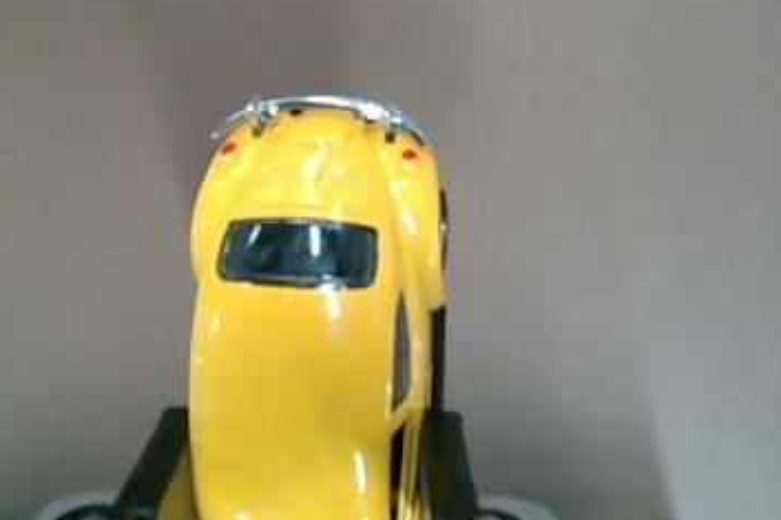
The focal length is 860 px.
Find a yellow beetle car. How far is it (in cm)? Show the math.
Location: (319, 206)
Edges: (190, 372), (434, 377)
Apparent size = √((434 − 190)² + (377 − 372)²) = 244 px
Real size ≈ 4.2 cm
Distance from the camera = focal length × real size ÷ apparent size = 860 × 4.2 ÷ 244 = 14.8 cm
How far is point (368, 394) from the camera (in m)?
0.140
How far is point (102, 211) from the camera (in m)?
0.264
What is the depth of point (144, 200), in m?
0.262
